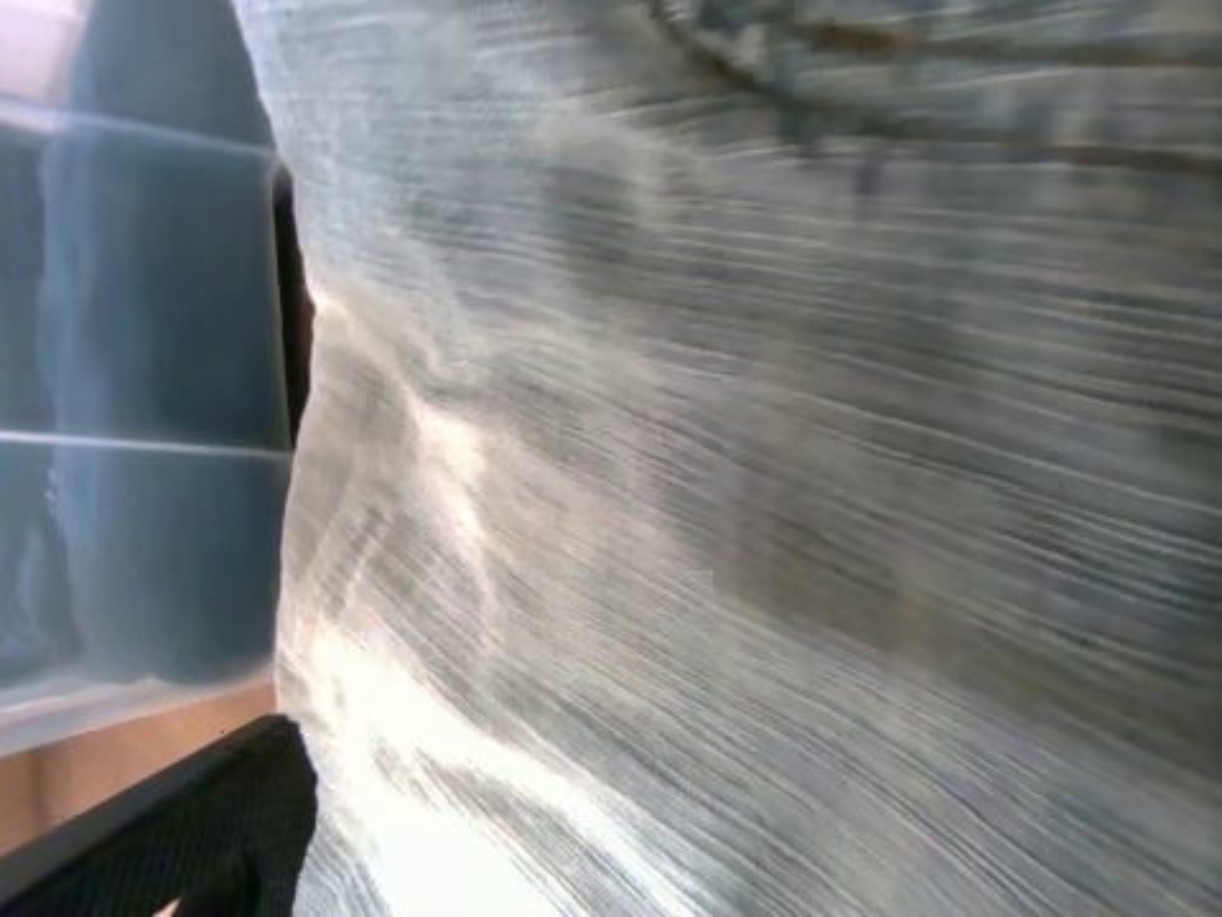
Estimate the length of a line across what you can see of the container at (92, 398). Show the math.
Physical size ≈ 17.7 cm
Edge pixels: (94, 115), (94, 727)
Size in the image = 727 - 115 = 612 px
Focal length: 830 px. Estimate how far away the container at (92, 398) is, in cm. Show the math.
Depth = focal length × physical size / size in the image = 830 × 17.7 / 612 = 24.0 cm
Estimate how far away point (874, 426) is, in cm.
7.5
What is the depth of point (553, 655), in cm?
11.6
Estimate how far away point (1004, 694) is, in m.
0.073
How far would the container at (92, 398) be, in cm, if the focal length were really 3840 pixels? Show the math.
Depth = focal length × physical size / size in the image = 3840 × 17.7 / 612 = 111.1 cm
